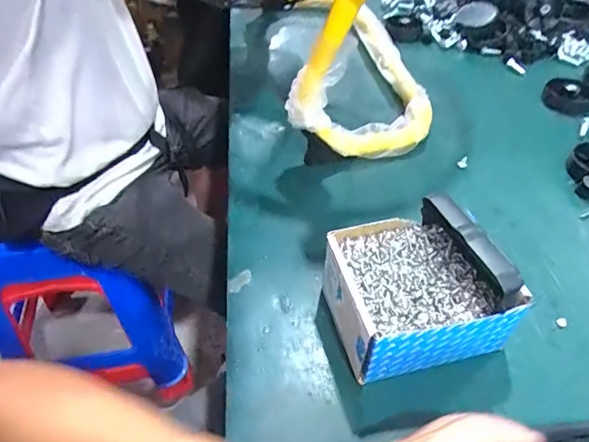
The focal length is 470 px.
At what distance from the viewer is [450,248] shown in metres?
0.402

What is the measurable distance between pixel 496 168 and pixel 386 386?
1.027 feet

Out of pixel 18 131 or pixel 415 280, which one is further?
pixel 18 131

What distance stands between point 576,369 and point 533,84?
1.487 ft

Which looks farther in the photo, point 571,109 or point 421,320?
point 571,109

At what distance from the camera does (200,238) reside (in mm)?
698

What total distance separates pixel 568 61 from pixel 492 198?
357 mm

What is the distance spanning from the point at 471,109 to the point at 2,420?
626 mm

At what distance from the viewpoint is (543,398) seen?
0.374 m

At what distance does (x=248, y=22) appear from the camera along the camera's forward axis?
32.49 inches

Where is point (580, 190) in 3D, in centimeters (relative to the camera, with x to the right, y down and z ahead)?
(32.1, -3.5, 52.8)

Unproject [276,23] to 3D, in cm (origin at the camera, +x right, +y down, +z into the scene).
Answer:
(-3.0, -33.1, 78.7)

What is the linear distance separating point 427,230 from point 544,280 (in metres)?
0.133

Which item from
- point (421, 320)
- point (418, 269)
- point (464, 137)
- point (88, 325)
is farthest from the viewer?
point (88, 325)

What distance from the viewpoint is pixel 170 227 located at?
0.695 metres

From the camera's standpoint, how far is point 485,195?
20.95 inches

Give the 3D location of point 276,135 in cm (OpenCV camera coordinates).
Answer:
(-2.3, -11.1, 61.1)

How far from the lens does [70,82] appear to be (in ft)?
2.141

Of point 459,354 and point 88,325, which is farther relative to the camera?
point 88,325

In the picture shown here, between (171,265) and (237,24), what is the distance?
0.428 metres

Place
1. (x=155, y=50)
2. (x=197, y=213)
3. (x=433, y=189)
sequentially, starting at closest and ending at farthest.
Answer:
(x=433, y=189) < (x=197, y=213) < (x=155, y=50)

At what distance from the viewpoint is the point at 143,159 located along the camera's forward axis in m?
0.750

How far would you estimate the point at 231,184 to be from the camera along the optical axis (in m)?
0.549
